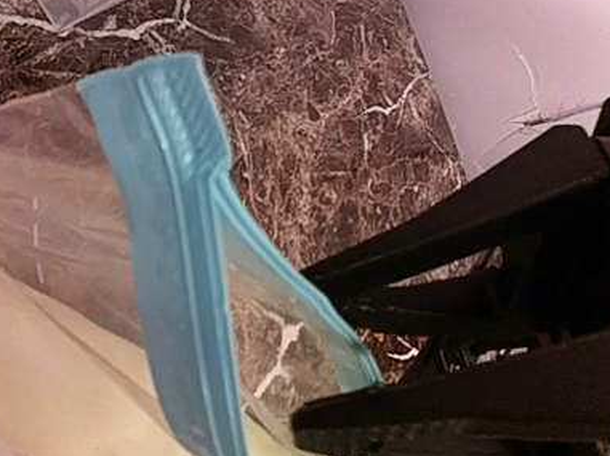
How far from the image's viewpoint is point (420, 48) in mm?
716

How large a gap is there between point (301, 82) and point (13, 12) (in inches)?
9.43

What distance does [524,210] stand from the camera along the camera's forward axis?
0.372ft

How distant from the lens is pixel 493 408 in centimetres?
8.9

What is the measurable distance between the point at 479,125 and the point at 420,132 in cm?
17.8

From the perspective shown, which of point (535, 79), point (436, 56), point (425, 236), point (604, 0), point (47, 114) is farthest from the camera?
point (436, 56)

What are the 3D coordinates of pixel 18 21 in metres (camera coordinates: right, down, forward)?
(-0.145, -0.106, 0.241)

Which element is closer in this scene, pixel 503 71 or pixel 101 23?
pixel 101 23

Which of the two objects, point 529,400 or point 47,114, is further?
point 47,114

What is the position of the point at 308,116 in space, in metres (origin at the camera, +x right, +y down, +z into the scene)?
(0.003, -0.088, 0.427)

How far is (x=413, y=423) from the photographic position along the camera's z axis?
9.4 centimetres

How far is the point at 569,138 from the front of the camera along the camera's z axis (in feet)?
0.386

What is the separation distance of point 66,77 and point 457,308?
0.225 meters

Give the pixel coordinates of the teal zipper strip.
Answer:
[172, 248]

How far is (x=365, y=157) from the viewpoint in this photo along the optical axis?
487 millimetres

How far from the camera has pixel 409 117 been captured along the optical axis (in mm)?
580

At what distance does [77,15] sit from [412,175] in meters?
0.378

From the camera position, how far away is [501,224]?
11.5cm
